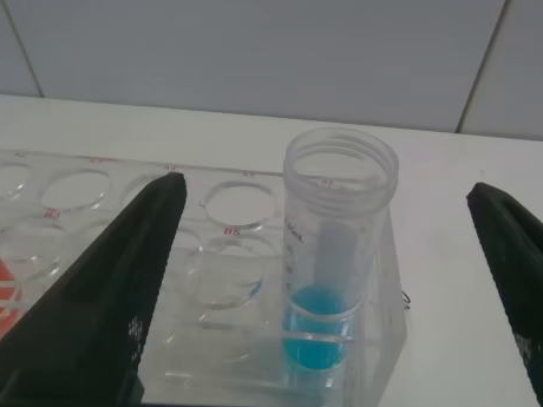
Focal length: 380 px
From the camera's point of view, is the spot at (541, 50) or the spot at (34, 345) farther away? The spot at (541, 50)
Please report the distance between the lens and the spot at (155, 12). About 316 mm
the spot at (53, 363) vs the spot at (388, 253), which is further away The spot at (388, 253)
